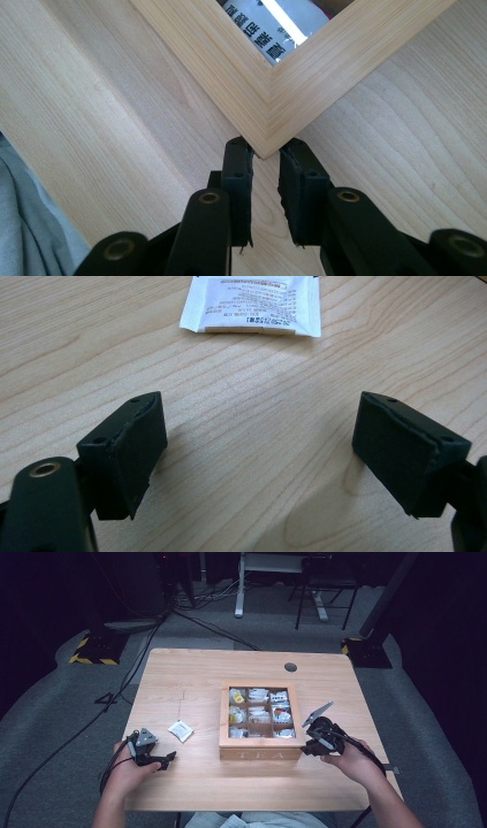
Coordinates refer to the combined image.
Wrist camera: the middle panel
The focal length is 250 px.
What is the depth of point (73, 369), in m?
0.115
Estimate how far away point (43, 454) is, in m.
0.098
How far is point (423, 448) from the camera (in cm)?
6.2
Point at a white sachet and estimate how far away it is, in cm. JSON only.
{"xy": [253, 303], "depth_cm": 12.5}
